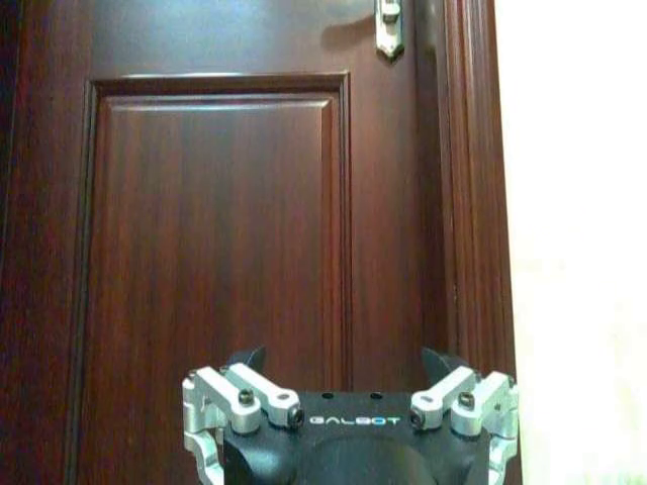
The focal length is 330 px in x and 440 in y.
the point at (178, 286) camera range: 52.4 centimeters
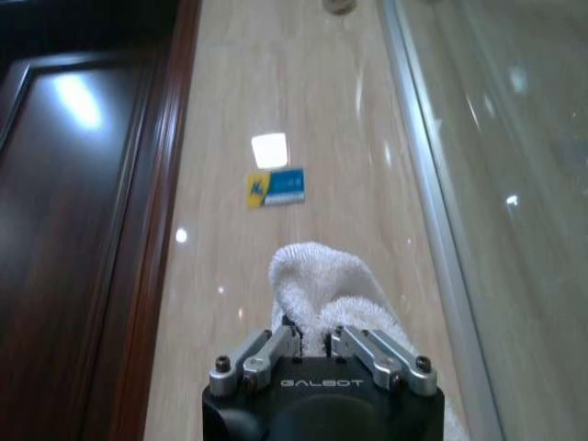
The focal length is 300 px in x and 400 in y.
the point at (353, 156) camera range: 59.7 centimeters
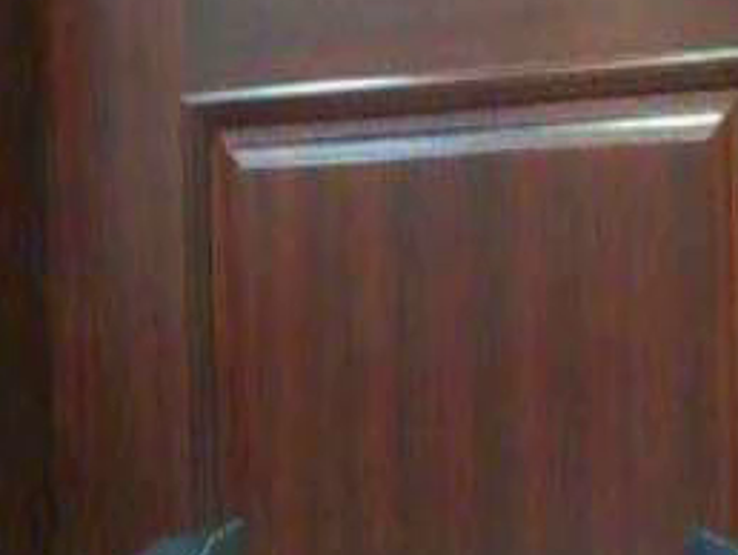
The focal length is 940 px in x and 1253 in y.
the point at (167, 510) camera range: 74.4 centimeters
